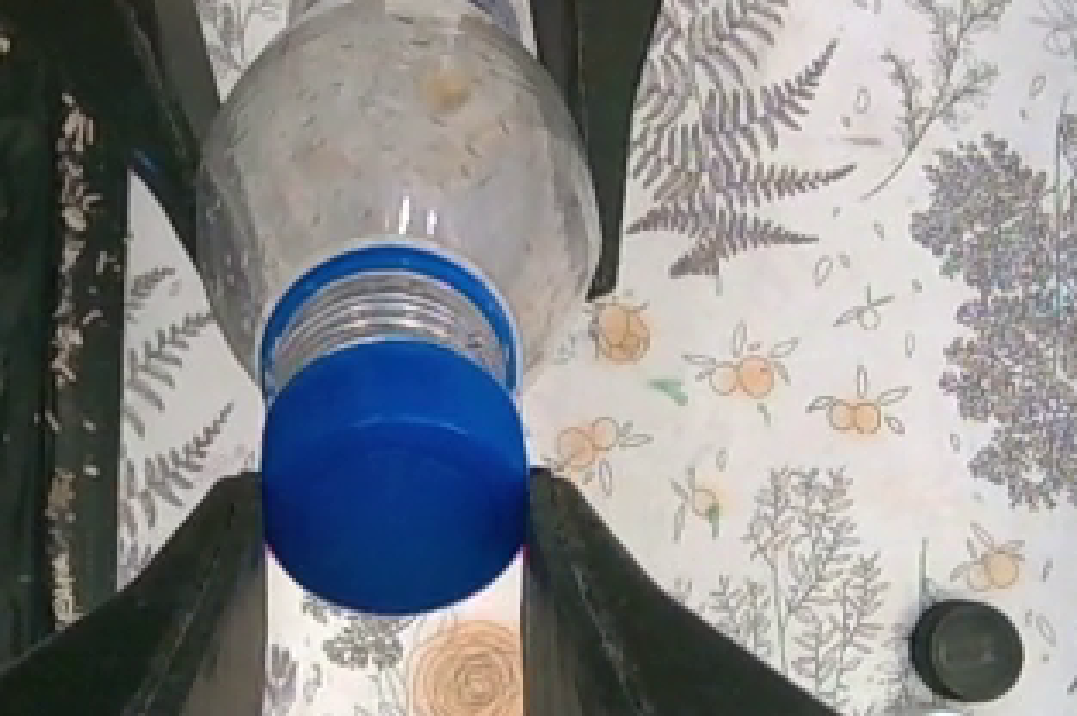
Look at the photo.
Suppose the black cap at pixel (x=968, y=645) is to be moved into the bottle at pixel (x=393, y=170)'s column of the photo. Is the needed shift toward the left?
yes
If the black cap at pixel (x=968, y=645) rolls and bumps the plain blue cap at pixel (x=393, y=445), does the plain blue cap at pixel (x=393, y=445) get pushed left or right as the camera sees it?
left
Suppose a depth sensor's output is colored so far things are bright and near things are dark. Which of the black cap at pixel (x=968, y=645) or the bottle at pixel (x=393, y=170) shows up darker?
the bottle
Does the plain blue cap at pixel (x=393, y=445) fail to be nearer the lens than the black cap at pixel (x=968, y=645)?
no
